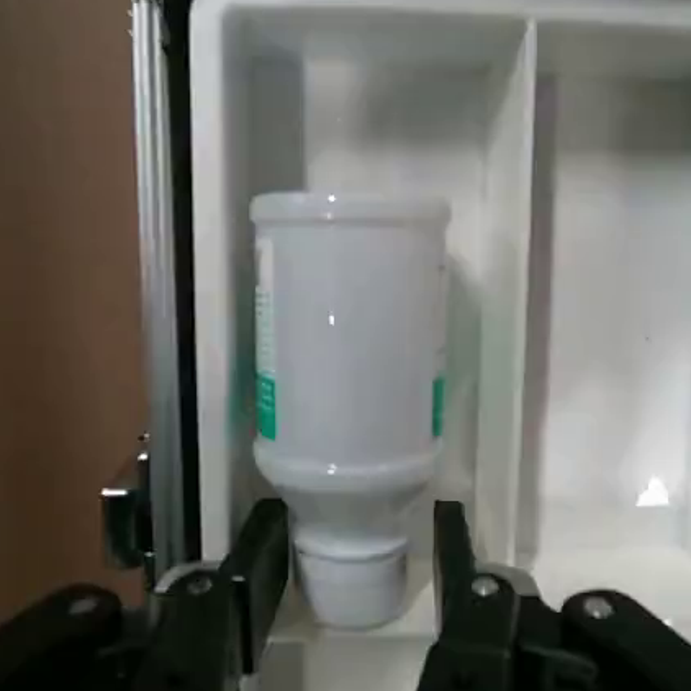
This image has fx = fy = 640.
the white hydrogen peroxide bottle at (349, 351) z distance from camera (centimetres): 12.5
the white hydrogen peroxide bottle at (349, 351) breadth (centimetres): 4.0
